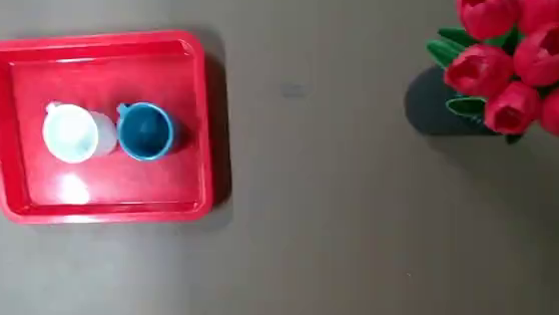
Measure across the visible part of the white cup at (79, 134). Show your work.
True size ≈ 7.5 cm
Opposite edges: (74, 163), (84, 108)
Size in pixels = sqrt((84 - 74)^2 + (163 - 108)^2) = 56 px
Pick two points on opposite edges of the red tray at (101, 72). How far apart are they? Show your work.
True size ≈ 26.0 cm
Opposite edges: (89, 36), (100, 221)
Size in pixels = sqrt((100 - 89)^2 + (221 - 36)^2) = 185 px
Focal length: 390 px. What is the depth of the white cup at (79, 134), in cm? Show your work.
Distance = focal length * true size / size in pixels = 390 * 7.5 / 56 = 52.2 cm
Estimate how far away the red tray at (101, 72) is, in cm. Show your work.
Distance = focal length * true size / size in pixels = 390 * 26.0 / 185 = 54.8 cm
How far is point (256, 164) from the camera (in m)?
0.578
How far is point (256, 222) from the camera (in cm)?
59.3
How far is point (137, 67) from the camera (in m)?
0.565
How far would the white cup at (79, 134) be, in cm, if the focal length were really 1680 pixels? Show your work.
Distance = focal length * true size / size in pixels = 1680 * 7.5 / 56 = 225.0 cm
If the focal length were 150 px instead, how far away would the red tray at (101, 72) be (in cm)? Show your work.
Distance = focal length * true size / size in pixels = 150 * 26.0 / 185 = 21.1 cm
